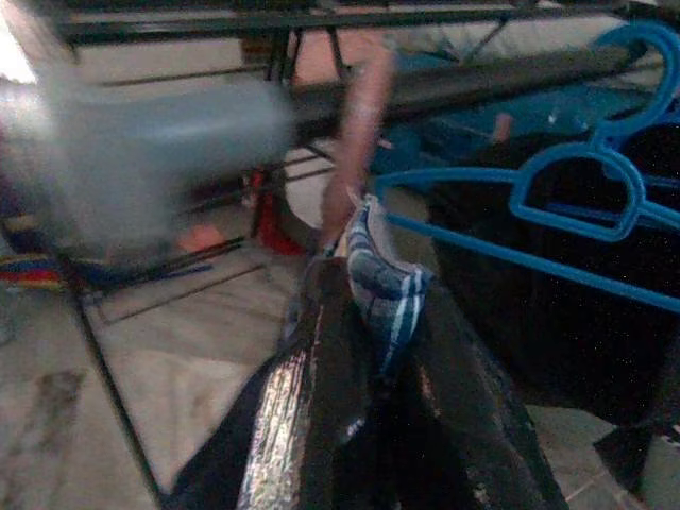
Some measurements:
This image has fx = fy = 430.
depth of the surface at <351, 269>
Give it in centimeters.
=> 7
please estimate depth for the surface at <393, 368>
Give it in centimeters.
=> 7
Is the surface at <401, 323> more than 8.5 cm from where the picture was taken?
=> no
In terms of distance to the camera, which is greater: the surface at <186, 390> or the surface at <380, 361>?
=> surface at <186, 390>
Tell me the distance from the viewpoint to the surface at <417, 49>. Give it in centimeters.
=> 99
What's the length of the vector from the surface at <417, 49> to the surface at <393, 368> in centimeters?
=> 106
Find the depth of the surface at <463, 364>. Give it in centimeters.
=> 6
